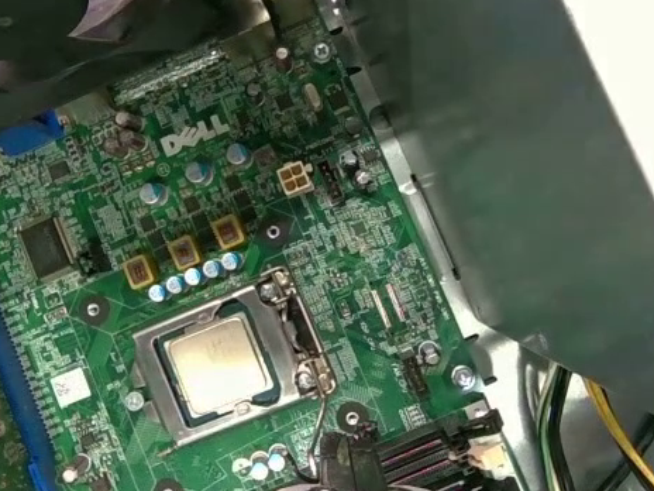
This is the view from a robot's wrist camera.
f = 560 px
<question>How far back from the lens is the spot at pixel [110, 186]? In centimeters, please. Format: JSON</question>
<answer>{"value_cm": 21.2}</answer>
<question>What is the distance between the camera and the green motherboard @ [214, 184]? In centimeters, please. Format: JSON</question>
<answer>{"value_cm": 21.2}</answer>
<question>The cpu @ [214, 363] closer than 9.3 cm to the lens? Format: JSON</question>
<answer>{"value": false}</answer>
<question>Distance of the spot at pixel [267, 4] from the lens? In centimeters, please. Format: JSON</question>
<answer>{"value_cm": 18.6}</answer>
<question>Depth-wise, the spot at pixel [580, 151] or the silver-framed socket @ [157, 404]: which comes first? Format: JSON</question>
<answer>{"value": "spot at pixel [580, 151]"}</answer>
<question>Less than 40 cm from the camera: is that where the spot at pixel [372, 212] is? Format: JSON</question>
<answer>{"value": true}</answer>
<question>Tell me the distance from the camera to the spot at pixel [358, 333]. In centimeters, please. Format: JSON</question>
<answer>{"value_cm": 21.1}</answer>
<question>Estimate the camera's range to the spot at pixel [241, 363]. In centimeters, please. Format: JSON</question>
<answer>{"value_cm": 20.6}</answer>
